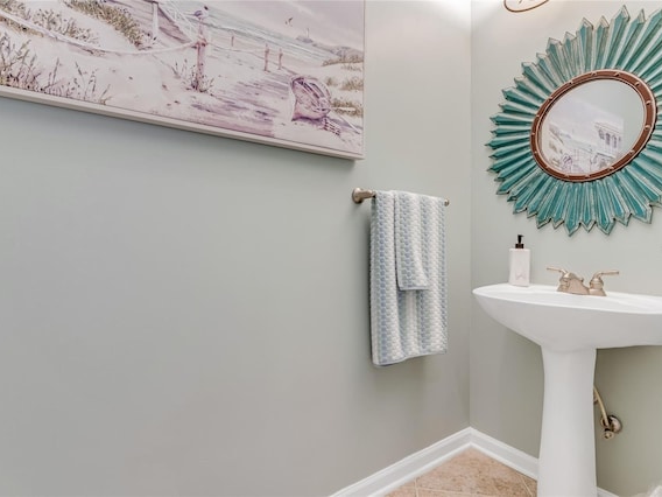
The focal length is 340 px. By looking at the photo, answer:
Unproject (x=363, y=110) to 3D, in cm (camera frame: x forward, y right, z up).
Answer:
(123, 11, 49)

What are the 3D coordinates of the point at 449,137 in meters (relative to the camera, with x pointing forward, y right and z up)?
(1.54, 0.53, 0.50)

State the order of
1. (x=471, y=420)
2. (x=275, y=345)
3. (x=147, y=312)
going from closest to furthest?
(x=147, y=312), (x=275, y=345), (x=471, y=420)

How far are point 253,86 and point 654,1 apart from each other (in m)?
1.32

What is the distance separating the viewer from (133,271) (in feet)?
2.85

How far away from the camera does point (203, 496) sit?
0.96 m

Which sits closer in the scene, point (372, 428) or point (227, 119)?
point (227, 119)

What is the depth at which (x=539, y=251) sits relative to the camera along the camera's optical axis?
139 cm

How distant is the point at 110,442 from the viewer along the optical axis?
2.78 ft

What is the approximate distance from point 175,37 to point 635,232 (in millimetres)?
1530

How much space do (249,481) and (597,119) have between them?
1.69m

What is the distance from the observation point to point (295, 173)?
3.68 ft

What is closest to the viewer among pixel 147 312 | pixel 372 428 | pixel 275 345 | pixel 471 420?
pixel 147 312

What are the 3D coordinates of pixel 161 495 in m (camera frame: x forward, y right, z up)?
(0.91, -0.45, -0.65)

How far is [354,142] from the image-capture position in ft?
3.93

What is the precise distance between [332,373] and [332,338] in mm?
121

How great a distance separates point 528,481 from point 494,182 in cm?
124

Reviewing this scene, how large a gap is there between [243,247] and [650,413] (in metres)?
1.43

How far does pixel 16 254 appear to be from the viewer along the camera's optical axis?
0.75m

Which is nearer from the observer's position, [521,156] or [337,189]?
[337,189]

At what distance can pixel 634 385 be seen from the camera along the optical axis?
1.17 meters

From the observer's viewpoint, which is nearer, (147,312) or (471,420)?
(147,312)

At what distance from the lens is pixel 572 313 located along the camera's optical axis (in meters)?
0.92
